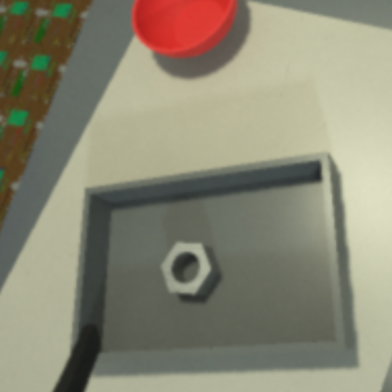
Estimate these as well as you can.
Quick one: depth of the bowl at pixel (186,7) in cm? Tell me briefly. -> Roughly 42.0 centimetres.
Which sits closer to the camera, the tray at pixel (250,252) or point (124,128), in this frame? Tell me briefly. -> I'd say the tray at pixel (250,252).
What is the distance between the camera and the nut at pixel (178,269) in cm? Tell me briefly. -> Depth: 35.3 centimetres.
